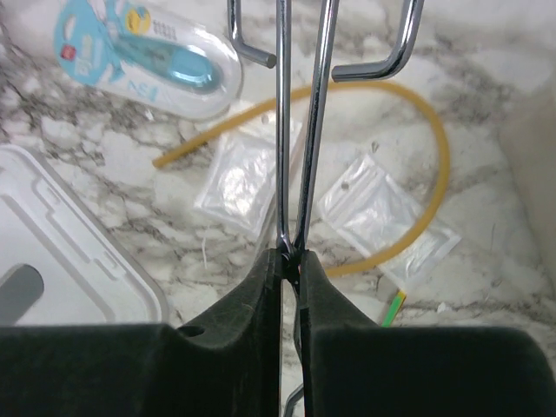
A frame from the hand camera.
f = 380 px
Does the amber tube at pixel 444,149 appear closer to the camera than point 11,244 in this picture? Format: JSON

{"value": true}

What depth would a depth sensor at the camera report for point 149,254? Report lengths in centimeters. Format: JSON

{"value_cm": 32.4}

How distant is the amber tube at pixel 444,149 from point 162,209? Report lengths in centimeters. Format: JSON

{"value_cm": 22.9}

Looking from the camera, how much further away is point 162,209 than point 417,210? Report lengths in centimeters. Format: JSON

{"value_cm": 4.7}

